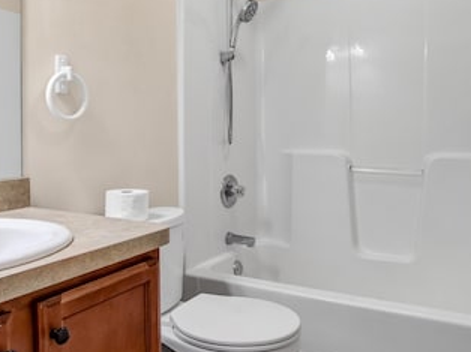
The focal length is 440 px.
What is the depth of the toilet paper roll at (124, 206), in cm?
154.4
